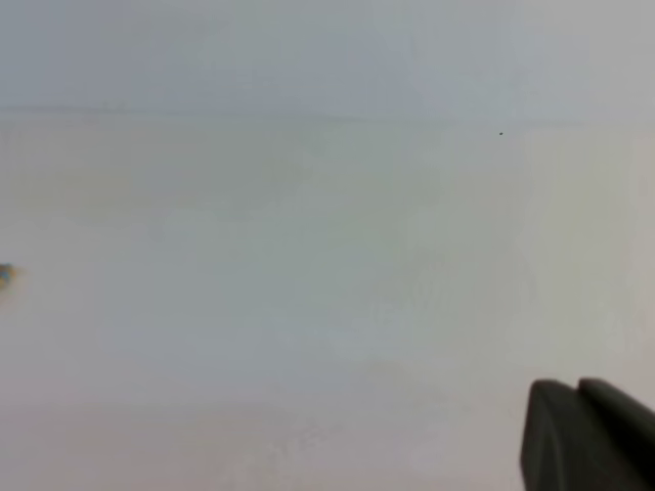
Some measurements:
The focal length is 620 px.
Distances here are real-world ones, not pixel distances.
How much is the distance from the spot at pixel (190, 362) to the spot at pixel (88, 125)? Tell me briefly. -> Approximately 28.6 centimeters.
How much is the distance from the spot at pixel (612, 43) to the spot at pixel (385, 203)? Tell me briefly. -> Approximately 24.1 centimeters.
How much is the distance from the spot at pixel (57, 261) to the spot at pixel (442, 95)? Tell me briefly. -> Approximately 34.1 centimeters.
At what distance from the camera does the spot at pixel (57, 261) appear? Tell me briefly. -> 39.1 centimeters or so.
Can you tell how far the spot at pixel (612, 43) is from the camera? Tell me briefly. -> 51.1 centimeters from the camera.
